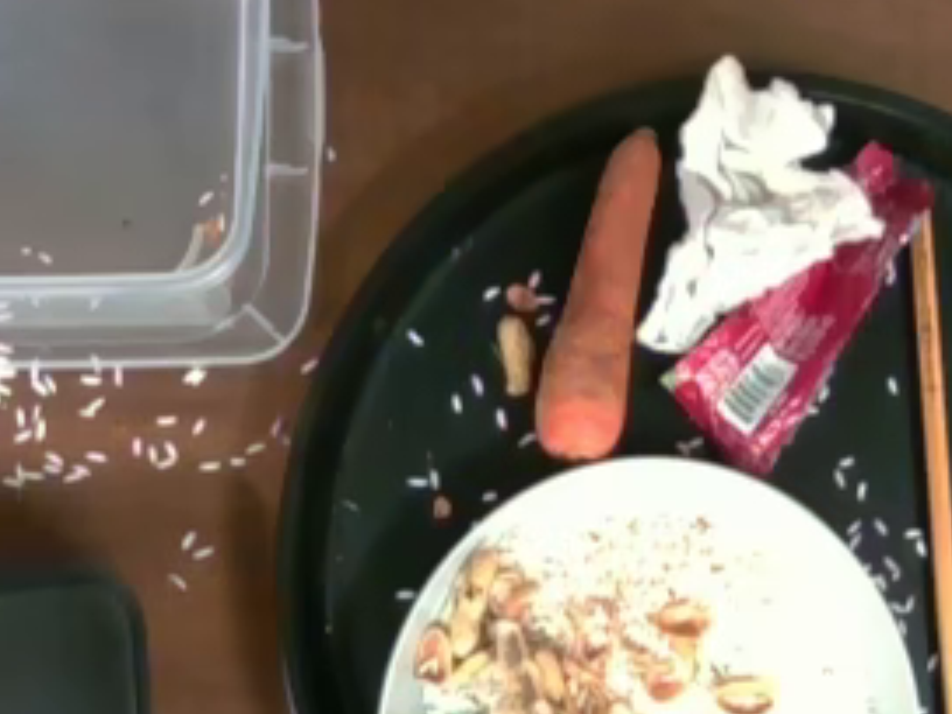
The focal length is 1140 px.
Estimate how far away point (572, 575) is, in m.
0.389
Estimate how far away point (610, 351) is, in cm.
38.6
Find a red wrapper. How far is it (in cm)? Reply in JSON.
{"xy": [747, 379], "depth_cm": 41.5}
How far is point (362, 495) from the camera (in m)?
0.387
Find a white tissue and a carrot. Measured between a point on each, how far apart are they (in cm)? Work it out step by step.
White tissue: pixel (771, 211), depth ≈ 40.9 cm
Carrot: pixel (593, 351), depth ≈ 38.5 cm
Difference across the image ≈ 8.2 cm
Depth difference = 40.9 - 38.5 = 2.4 cm
Total distance = √(difference across the image² + depth difference²) = √(8.2² + 2.4²) = 8.5 cm
